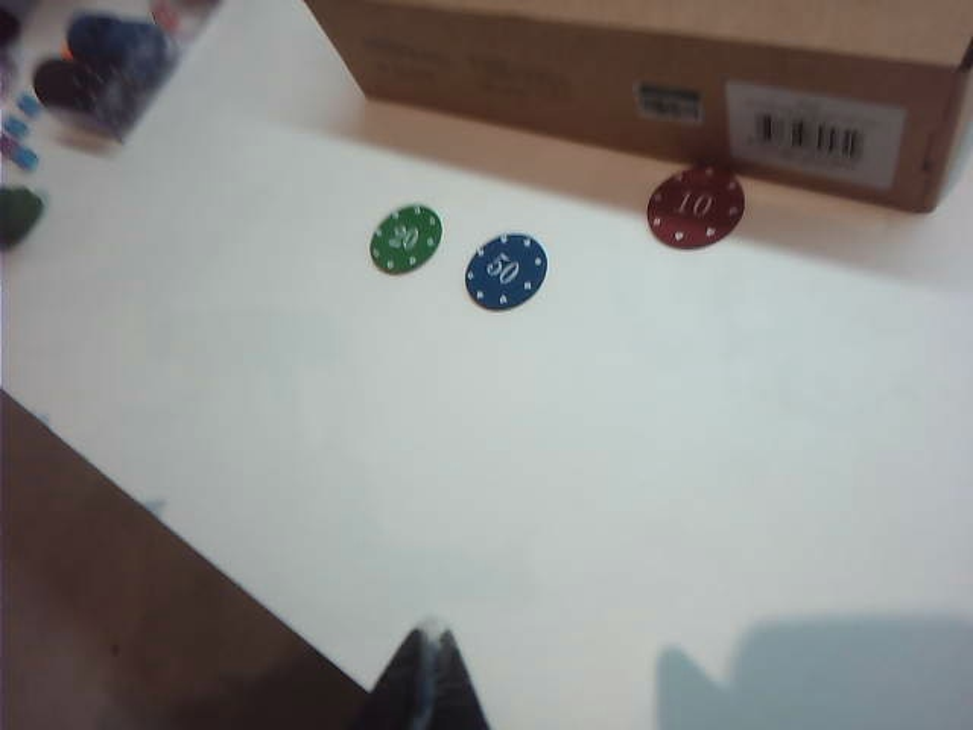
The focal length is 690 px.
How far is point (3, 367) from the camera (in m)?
0.420
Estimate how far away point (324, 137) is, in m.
0.397
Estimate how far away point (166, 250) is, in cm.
40.8
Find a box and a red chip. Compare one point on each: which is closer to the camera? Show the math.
Box: at (839, 98), depth ≈ 23.0 cm
Red chip: at (697, 206), depth ≈ 28.9 cm
Comparison: 23.0 < 28.9
Closer to the camera: box
